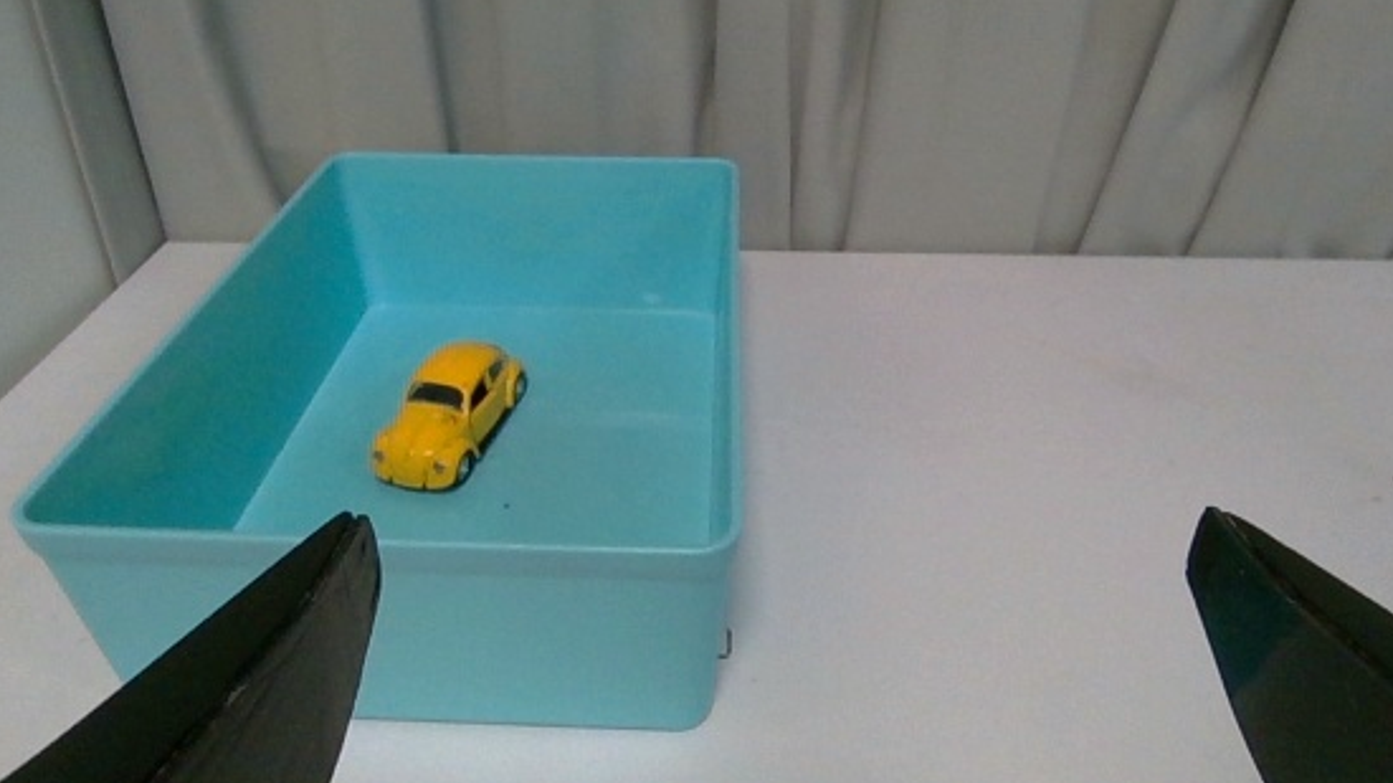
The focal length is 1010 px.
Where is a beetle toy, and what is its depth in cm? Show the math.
Pixel: (447, 411)
Opposite edges: (402, 487), (490, 348)
Apparent size = sqrt((490 - 402)^2 + (487 - 348)^2) = 165 px
Physical size ≈ 8.2 cm
Distance = focal length * physical size / apparent size = 1010 * 8.2 / 165 = 50.2 cm
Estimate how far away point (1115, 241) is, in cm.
68.2
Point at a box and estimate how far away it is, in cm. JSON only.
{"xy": [505, 637], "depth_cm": 34.5}
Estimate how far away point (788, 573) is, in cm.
44.5
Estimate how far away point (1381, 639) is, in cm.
8.0
